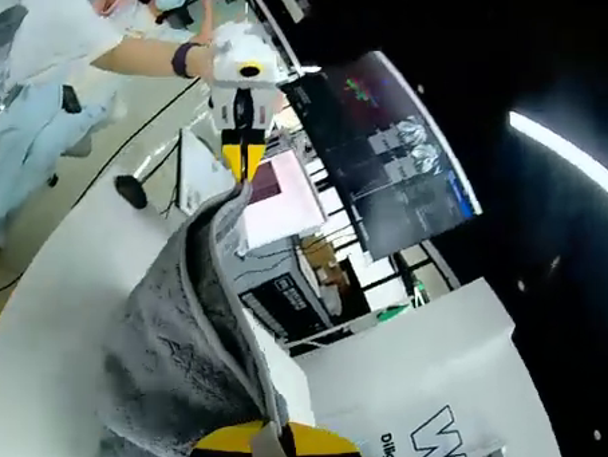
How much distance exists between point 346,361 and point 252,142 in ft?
9.126

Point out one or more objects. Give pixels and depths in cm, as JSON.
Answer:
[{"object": "dark monitor", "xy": [382, 152], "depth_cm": 72.8}]

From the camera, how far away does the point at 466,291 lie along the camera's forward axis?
2.711 m

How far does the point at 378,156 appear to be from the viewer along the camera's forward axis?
2.392ft

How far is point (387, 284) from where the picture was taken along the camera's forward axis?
389.8 centimetres

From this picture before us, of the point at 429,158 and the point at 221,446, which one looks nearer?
the point at 221,446

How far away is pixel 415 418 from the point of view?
2.042 meters

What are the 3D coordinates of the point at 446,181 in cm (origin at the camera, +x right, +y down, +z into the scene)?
(37.7, -14.0, 67.9)

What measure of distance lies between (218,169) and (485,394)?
2.881 m

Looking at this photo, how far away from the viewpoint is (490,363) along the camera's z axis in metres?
2.131

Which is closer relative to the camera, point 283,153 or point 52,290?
point 52,290

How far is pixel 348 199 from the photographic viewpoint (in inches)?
28.97

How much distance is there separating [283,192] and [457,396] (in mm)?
2559

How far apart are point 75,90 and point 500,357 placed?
142.86 inches

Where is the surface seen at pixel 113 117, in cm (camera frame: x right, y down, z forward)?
(-78.9, -53.4, 95.5)

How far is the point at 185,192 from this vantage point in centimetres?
58.5

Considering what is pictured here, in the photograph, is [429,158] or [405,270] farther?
[405,270]

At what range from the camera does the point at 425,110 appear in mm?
720
